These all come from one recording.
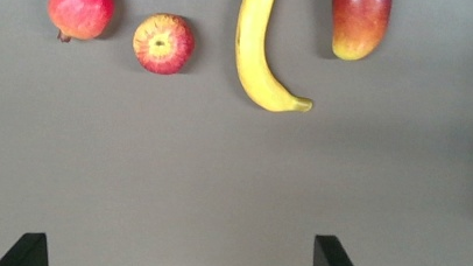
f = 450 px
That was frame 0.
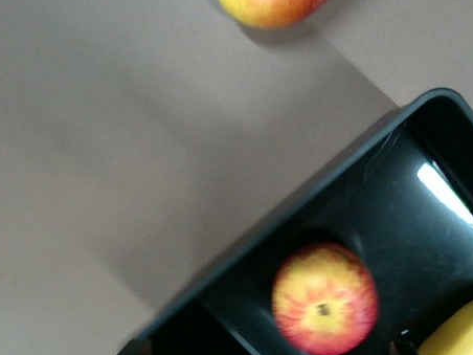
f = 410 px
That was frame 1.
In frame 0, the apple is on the left.
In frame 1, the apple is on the right.
